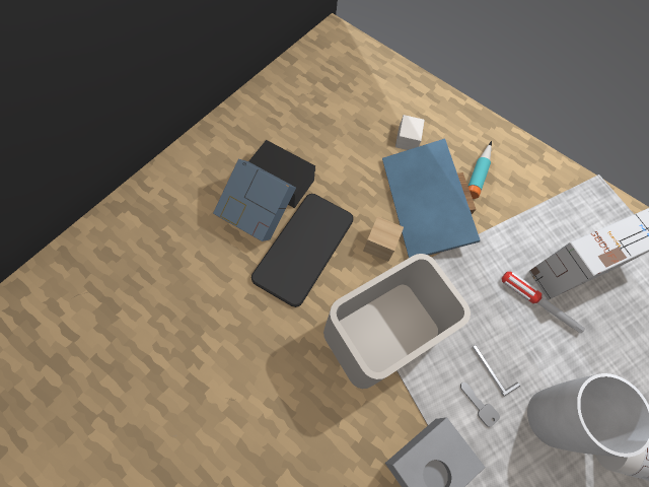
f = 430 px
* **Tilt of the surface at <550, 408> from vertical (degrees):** 2
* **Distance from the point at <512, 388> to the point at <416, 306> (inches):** 5
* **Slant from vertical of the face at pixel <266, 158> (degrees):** 90
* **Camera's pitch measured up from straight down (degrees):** 25
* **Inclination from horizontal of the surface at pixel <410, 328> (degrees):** 0
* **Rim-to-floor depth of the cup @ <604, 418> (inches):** 4
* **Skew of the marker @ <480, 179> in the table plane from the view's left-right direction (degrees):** 66
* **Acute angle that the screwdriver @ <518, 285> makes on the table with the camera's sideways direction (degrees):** 39
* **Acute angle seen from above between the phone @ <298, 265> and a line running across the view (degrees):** 60
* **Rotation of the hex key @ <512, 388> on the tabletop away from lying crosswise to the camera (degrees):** 62
